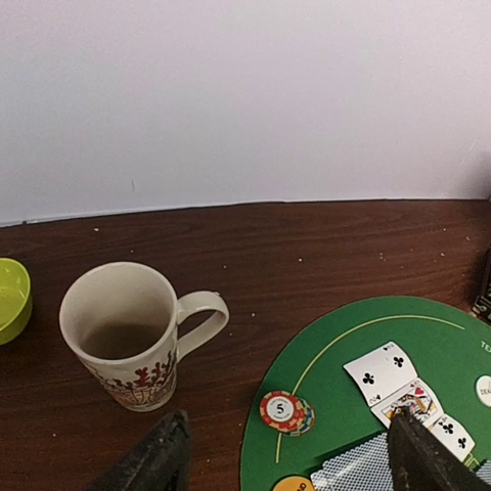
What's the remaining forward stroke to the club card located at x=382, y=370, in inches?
~9.2 in.
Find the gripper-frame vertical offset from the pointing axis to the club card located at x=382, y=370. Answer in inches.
Down 8.0 in.
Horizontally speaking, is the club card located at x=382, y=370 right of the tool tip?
Yep.
